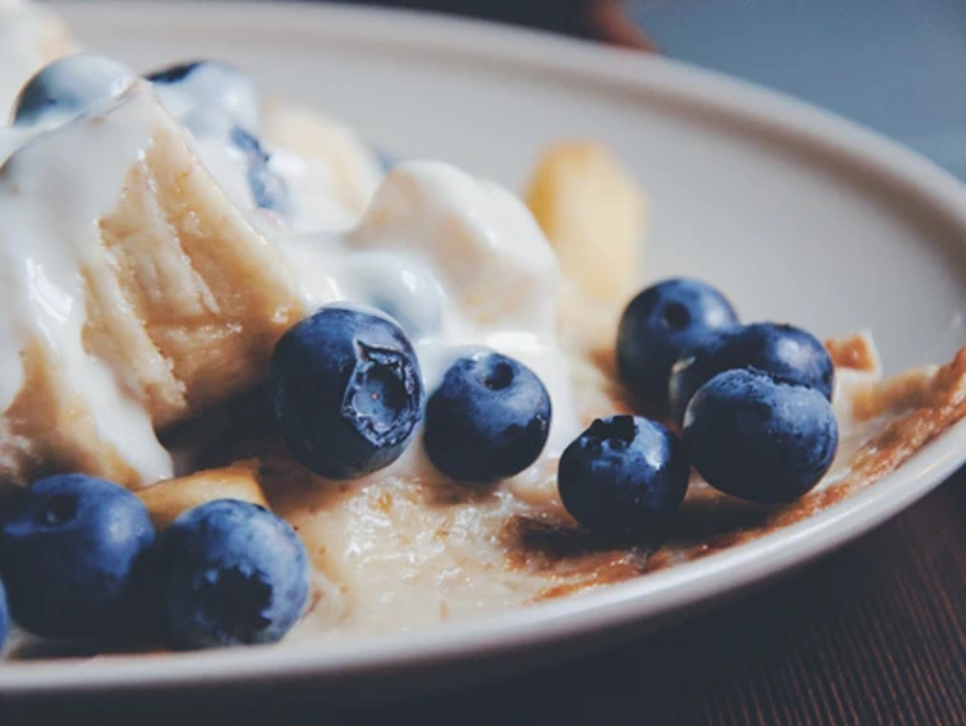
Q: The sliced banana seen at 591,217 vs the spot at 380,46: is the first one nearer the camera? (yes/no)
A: Yes
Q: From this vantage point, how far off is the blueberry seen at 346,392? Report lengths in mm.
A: 153 mm
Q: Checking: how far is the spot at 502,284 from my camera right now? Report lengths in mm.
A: 177 mm
